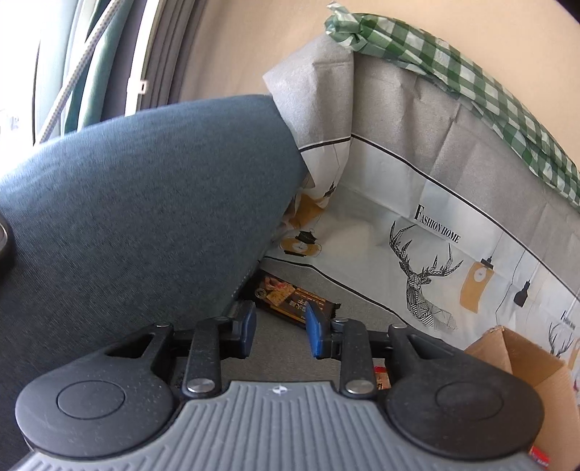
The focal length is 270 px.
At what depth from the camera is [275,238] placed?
42.5 cm

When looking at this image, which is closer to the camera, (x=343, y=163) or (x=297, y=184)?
(x=297, y=184)

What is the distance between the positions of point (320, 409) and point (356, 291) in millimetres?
340

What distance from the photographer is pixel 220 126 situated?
0.785ft

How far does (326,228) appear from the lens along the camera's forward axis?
46.2 cm

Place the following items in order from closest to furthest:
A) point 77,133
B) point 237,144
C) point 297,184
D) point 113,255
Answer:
point 113,255, point 77,133, point 237,144, point 297,184

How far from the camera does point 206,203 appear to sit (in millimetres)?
172

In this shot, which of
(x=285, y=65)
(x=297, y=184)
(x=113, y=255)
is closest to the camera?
(x=113, y=255)

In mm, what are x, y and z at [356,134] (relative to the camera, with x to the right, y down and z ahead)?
(126, -184, 421)

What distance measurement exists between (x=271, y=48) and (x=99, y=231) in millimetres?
685

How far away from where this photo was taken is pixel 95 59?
0.359 m

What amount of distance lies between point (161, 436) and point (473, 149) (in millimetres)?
575

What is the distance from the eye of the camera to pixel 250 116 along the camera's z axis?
1.004ft

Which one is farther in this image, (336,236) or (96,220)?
(336,236)

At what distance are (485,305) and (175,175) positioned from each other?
627 millimetres

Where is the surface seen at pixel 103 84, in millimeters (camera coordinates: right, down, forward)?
(-387, -342, 413)

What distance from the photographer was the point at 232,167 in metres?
0.212

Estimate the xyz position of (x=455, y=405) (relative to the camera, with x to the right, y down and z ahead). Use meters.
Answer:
(0.040, 0.038, 0.044)

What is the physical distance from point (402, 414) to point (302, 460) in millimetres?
24

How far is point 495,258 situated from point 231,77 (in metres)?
0.806

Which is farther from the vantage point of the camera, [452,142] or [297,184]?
[452,142]

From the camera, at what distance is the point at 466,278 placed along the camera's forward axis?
0.471 meters

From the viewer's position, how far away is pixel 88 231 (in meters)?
0.101
